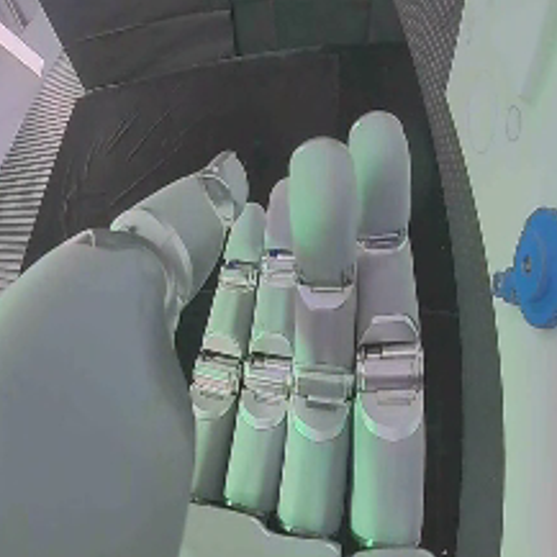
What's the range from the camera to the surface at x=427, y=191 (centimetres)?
I'd estimate 94.2 centimetres.
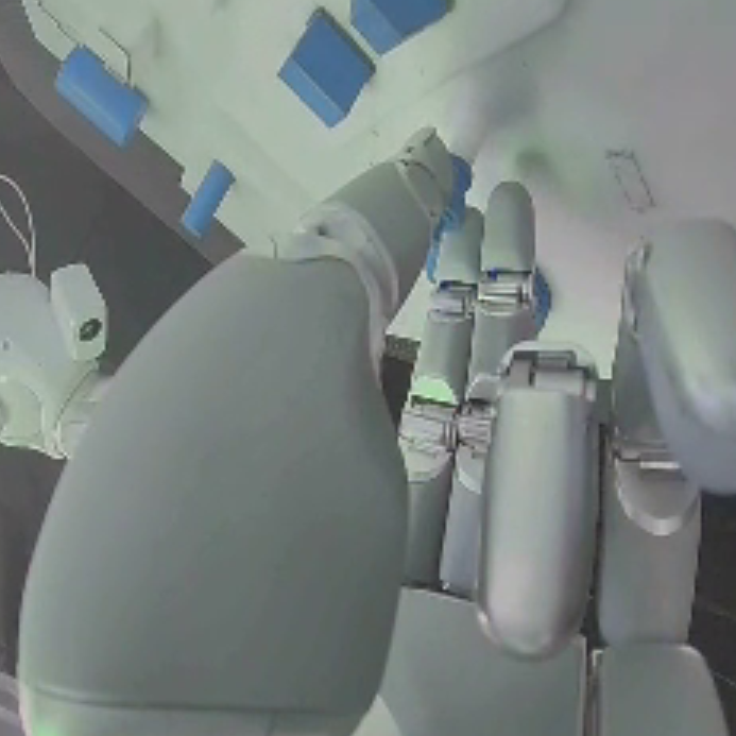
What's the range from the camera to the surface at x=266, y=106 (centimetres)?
I'd estimate 17.6 centimetres.
